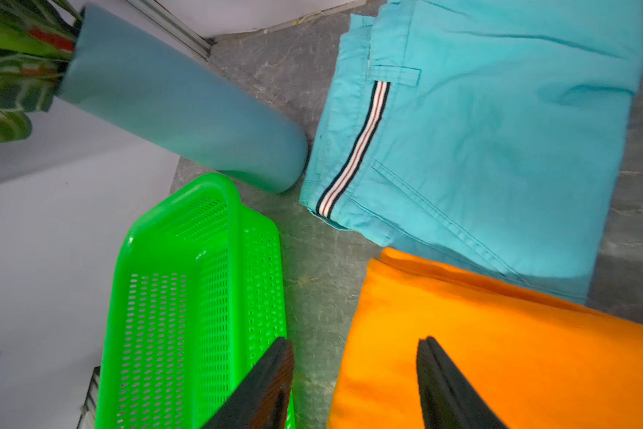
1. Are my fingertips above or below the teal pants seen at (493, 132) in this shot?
Below.
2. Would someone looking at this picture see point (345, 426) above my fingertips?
No.
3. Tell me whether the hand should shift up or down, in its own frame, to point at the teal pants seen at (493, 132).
Up.
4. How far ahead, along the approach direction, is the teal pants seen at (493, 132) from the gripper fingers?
0.13 metres.
